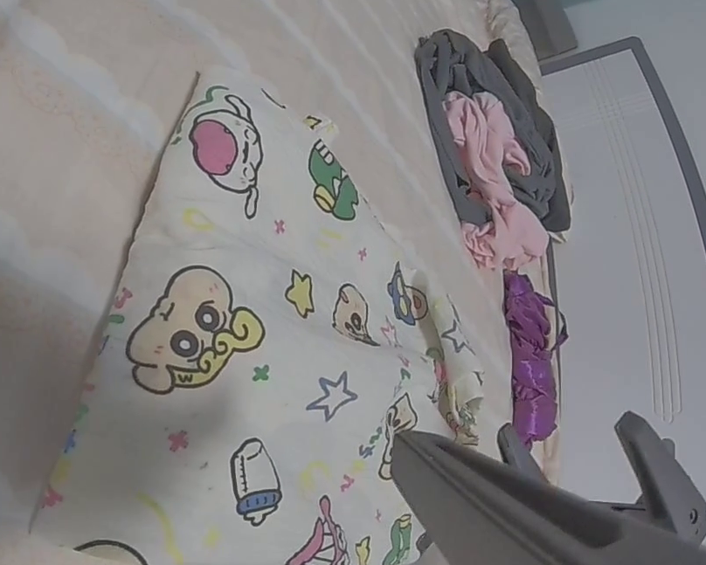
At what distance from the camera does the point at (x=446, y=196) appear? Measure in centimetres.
53.7 cm
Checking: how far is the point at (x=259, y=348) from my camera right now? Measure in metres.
0.162 m
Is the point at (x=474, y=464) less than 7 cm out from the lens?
no
